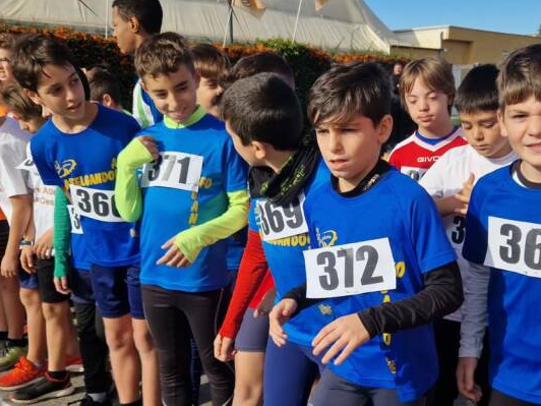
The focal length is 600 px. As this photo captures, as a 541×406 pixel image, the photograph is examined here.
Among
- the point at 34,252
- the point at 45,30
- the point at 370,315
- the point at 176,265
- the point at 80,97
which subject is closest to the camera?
the point at 370,315

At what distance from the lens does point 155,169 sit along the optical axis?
9.68 ft

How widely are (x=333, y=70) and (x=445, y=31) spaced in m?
44.0

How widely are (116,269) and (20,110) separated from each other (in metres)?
1.41

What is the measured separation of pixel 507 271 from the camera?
1912mm

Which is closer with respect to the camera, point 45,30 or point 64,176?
point 64,176

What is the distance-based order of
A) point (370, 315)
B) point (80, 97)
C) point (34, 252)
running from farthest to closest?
point (34, 252) > point (80, 97) > point (370, 315)

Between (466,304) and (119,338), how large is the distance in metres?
2.05

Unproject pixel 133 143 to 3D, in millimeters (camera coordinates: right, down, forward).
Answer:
(-632, -269, 2945)

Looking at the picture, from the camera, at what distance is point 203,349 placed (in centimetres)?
300

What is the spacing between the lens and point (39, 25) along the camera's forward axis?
22884 millimetres

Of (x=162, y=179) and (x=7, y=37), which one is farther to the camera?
(x=7, y=37)

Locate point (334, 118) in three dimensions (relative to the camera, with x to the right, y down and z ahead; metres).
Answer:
(0.21, -0.27, 1.96)

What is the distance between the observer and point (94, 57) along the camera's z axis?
1692cm

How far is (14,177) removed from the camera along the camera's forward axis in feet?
13.2

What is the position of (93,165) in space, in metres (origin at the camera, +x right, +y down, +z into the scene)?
(-0.92, -0.19, 3.29)

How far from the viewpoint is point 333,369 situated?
6.68ft

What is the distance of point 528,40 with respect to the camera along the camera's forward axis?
144 ft

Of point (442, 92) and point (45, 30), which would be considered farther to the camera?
point (45, 30)

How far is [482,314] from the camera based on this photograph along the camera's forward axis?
205cm

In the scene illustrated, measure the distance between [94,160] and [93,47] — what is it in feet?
47.5

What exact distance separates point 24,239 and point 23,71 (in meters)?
1.27

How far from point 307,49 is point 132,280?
18.7 meters
